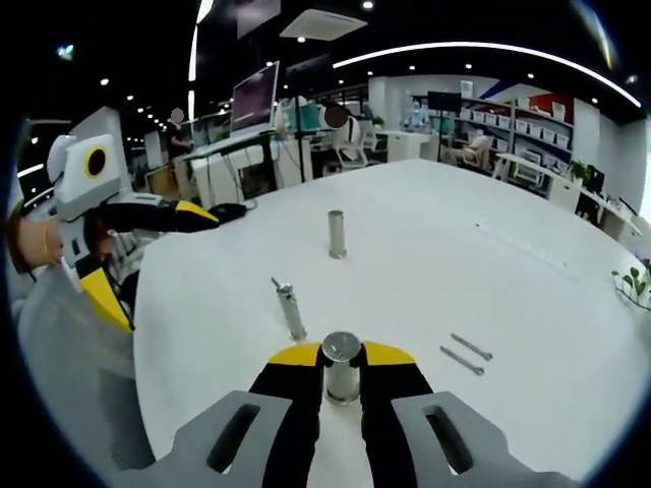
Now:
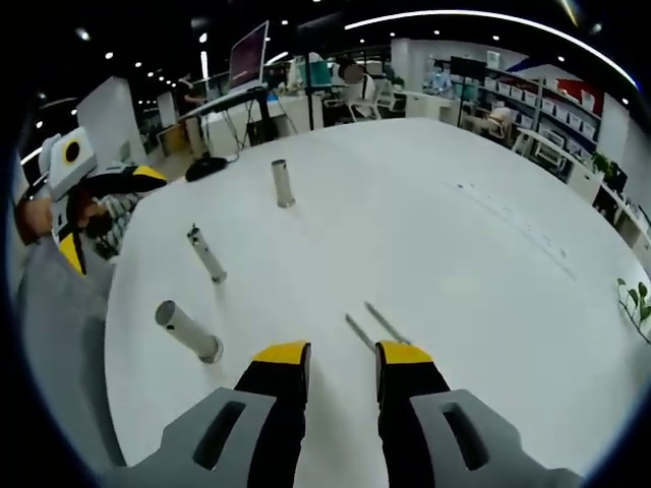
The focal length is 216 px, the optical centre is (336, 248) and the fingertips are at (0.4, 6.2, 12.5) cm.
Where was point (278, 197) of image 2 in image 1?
[330, 248]
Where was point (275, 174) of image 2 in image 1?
[330, 225]
